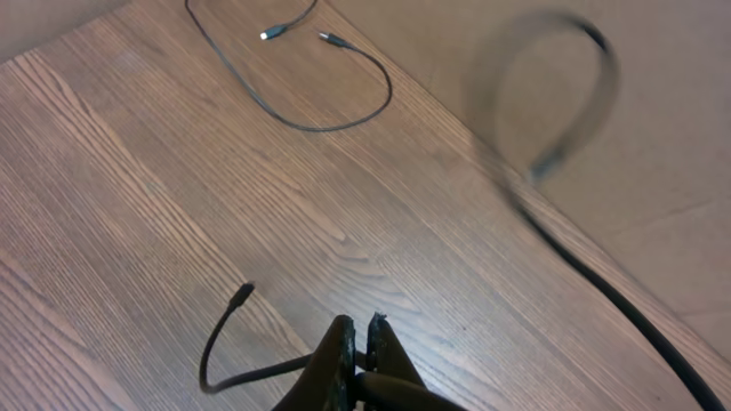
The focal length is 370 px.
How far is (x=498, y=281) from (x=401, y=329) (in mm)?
146

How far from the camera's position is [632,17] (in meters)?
0.329

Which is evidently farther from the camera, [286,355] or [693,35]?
[286,355]

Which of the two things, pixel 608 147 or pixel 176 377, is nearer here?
pixel 176 377

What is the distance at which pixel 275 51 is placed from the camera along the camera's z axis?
0.551 meters

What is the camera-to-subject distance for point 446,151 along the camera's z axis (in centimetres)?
54.1

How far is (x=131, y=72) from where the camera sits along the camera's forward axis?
50.0cm

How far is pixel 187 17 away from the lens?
546 mm

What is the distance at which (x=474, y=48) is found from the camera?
0.464 m

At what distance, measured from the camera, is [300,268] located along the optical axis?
45.0cm

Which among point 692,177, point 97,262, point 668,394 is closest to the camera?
point 692,177

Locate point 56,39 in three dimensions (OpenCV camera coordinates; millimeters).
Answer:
(-422, -226, 499)

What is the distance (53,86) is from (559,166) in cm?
66.9

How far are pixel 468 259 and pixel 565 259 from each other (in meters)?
0.145

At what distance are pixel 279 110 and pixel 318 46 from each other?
0.427ft

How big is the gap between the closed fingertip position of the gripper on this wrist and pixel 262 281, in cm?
36.7

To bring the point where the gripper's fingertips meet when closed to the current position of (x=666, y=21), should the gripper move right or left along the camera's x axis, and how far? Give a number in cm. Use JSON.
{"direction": "right", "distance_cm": 25.6}

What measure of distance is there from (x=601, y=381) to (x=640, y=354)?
2.87 inches

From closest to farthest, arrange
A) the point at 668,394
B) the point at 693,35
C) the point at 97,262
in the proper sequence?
the point at 693,35, the point at 97,262, the point at 668,394

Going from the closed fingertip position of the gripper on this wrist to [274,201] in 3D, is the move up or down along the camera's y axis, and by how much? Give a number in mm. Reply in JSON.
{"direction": "up", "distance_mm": 39}

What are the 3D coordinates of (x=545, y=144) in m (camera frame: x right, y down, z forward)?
(0.233, -0.080, 0.482)

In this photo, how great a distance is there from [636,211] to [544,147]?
0.134 metres

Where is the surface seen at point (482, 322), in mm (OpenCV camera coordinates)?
(145, 146, 464)

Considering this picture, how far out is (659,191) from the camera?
414 millimetres

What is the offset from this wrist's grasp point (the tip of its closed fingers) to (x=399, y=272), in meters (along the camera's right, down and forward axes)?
(0.042, 0.050, 0.373)

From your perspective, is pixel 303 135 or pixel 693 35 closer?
pixel 693 35

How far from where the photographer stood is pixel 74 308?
0.395 m
